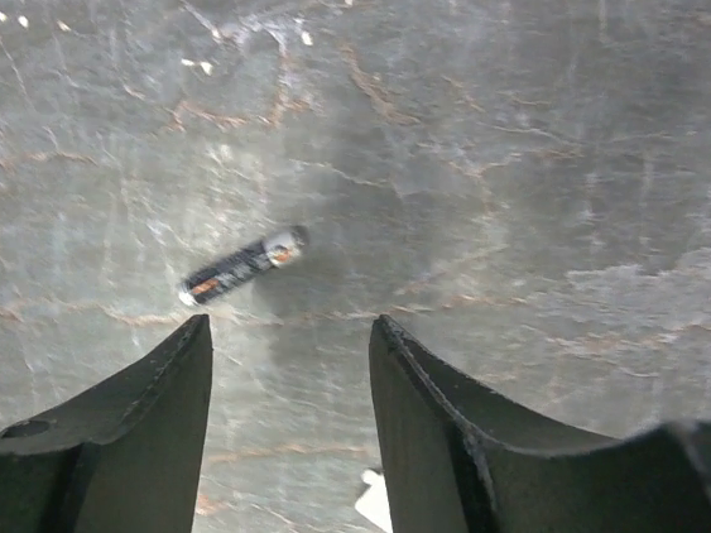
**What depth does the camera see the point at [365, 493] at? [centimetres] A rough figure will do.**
~19 centimetres.

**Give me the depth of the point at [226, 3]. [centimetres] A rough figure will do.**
~16 centimetres.

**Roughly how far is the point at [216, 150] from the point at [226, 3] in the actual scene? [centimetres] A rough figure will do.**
~4 centimetres.

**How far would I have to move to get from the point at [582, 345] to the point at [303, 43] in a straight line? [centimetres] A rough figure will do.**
~12 centimetres.

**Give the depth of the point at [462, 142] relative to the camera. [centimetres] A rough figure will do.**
~16 centimetres.

